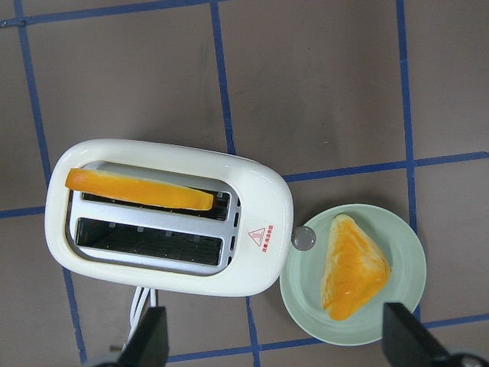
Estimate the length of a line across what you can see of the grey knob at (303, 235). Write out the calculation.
Actual size ~ 2.4 cm
Opposite edges: (303, 225), (303, 251)
Apparent size = 251 - 225 = 26 px
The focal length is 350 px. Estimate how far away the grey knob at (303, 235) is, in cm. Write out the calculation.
Depth = focal length * actual size / apparent size = 350 * 2.4 / 26 = 32.3 cm
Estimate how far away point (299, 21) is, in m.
0.45
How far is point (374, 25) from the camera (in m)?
0.46
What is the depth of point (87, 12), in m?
0.44
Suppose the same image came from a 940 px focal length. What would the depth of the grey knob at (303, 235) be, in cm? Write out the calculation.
Depth = focal length * actual size / apparent size = 940 * 2.4 / 26 = 86.8 cm
